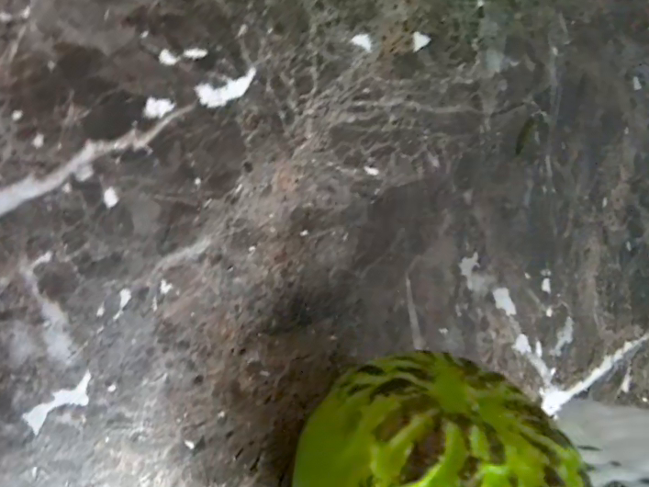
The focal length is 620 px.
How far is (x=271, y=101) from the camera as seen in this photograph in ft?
0.617

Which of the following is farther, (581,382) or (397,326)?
(581,382)

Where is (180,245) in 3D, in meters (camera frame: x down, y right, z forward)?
(0.001, -0.041, 0.166)

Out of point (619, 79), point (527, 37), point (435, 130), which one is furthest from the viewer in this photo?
point (619, 79)

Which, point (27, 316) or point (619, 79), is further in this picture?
point (619, 79)

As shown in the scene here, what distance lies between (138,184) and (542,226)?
18.2cm

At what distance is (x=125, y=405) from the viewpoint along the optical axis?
0.155m

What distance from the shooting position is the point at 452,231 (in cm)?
24.2

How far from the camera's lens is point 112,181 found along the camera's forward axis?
0.504ft

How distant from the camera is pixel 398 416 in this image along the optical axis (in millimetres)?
155

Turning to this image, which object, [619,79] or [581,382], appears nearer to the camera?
[581,382]

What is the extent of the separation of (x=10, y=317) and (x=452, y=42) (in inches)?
7.18

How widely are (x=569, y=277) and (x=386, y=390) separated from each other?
15.5cm

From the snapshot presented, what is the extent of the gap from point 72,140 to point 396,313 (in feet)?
0.405

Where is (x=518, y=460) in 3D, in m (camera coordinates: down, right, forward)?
(0.047, 0.043, 0.154)

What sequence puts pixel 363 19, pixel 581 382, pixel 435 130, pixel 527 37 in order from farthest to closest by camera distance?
pixel 581 382 > pixel 527 37 > pixel 435 130 > pixel 363 19

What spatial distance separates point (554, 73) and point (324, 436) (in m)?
0.194

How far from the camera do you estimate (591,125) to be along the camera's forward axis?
0.304 m

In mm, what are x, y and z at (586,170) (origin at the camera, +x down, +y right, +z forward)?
(-30, 110, 301)

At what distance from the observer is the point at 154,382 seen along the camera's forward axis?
6.32 inches

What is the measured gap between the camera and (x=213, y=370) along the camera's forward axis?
173 mm

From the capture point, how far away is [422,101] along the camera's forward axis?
23.3 centimetres

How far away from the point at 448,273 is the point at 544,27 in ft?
0.371
